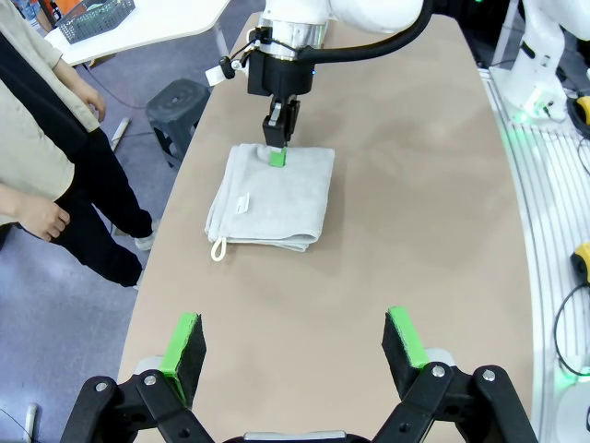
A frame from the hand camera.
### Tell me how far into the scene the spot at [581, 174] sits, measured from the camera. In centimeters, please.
62.6 centimeters

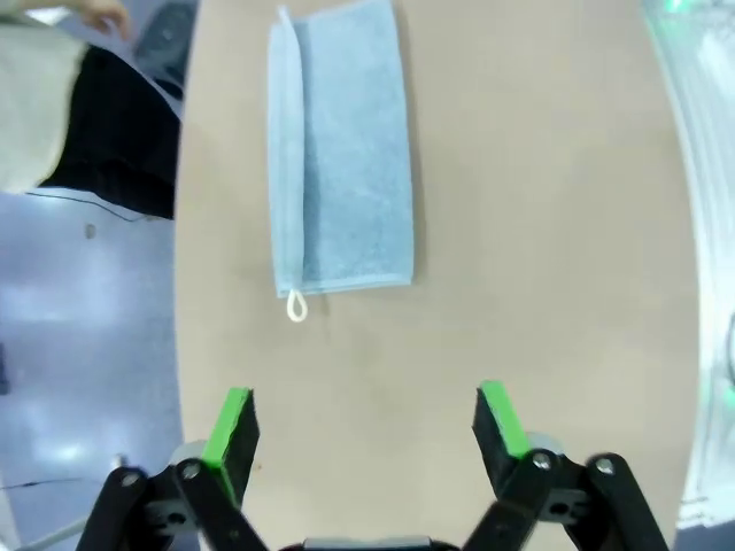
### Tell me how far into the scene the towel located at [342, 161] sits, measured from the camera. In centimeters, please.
42.4 centimeters

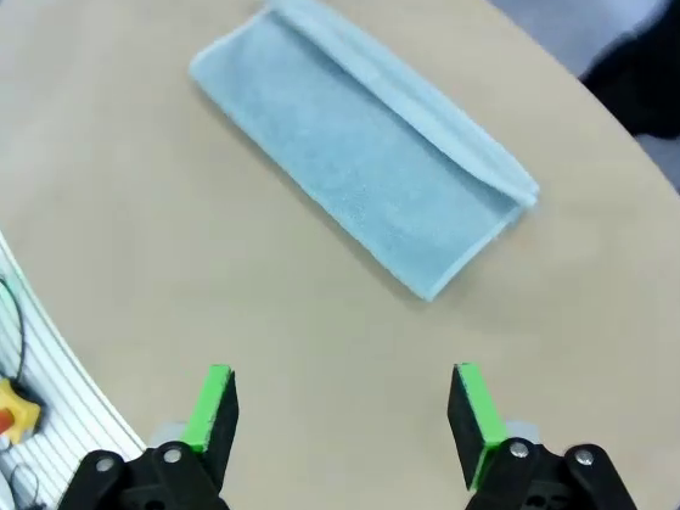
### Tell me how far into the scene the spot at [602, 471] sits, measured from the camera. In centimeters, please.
8.0 centimeters

